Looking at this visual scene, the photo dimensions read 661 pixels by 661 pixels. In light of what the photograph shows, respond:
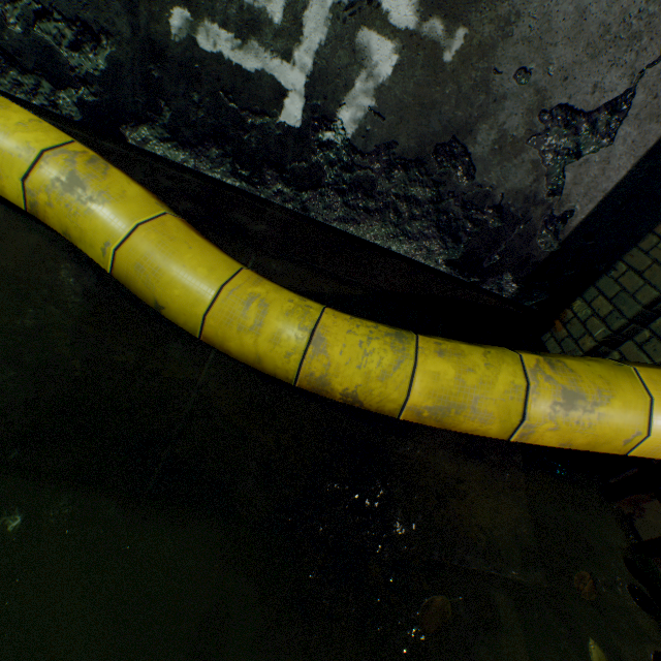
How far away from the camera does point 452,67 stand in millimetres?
1490

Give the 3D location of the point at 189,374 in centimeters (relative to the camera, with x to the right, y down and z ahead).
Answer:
(-67, 21, 157)

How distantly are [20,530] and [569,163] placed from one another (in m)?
2.80

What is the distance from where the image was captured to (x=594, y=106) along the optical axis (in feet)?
5.05

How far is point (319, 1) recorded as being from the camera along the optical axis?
1388 millimetres

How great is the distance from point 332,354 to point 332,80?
129cm

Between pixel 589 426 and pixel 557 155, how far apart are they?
1.33 m

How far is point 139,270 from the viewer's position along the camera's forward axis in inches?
55.2

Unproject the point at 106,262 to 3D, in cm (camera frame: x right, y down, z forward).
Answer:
(-99, -30, 146)

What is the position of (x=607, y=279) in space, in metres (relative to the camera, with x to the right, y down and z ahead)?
(1.66, -0.31, 1.97)

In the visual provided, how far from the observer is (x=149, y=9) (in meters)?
1.45

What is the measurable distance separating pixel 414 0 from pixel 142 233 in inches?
58.6

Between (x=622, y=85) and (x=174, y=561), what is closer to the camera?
(x=174, y=561)

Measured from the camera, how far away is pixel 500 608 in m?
1.50

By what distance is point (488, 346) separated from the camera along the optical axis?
5.06 feet

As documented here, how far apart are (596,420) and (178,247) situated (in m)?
1.87

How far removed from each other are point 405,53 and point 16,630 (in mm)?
2502

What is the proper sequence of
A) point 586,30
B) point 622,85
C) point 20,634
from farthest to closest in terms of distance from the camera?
1. point 622,85
2. point 586,30
3. point 20,634

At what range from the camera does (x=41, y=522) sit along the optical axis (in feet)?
3.76

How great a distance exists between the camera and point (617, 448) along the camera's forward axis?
1.39 metres

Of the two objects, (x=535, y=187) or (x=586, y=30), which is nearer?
(x=586, y=30)

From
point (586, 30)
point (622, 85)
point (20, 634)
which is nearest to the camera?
point (20, 634)

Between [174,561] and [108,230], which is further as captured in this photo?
[108,230]
